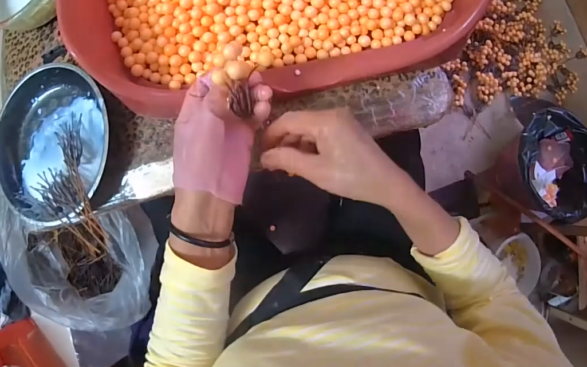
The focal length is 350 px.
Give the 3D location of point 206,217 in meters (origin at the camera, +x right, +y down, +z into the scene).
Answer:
(-0.073, 0.029, 0.289)

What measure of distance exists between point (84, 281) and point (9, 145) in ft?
1.72

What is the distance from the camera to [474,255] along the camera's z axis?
0.32 m

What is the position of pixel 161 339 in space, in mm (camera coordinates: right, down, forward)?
(-124, 152, 300)

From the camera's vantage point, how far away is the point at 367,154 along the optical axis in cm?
29.4

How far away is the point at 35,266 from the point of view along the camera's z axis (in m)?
0.68

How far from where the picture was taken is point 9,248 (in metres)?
0.67

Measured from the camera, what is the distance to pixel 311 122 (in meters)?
0.31

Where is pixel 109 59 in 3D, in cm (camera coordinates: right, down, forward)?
(-19.7, -13.9, 33.1)

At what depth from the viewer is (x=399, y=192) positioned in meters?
0.30

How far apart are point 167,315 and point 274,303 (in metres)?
0.11

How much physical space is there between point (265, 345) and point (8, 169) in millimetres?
408

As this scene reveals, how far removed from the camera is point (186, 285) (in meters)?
0.29

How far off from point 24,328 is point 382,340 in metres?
1.13

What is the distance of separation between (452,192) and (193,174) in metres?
0.77

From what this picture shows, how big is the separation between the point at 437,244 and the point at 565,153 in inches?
23.40

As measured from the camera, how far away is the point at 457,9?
0.35 meters

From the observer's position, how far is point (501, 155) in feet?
2.67
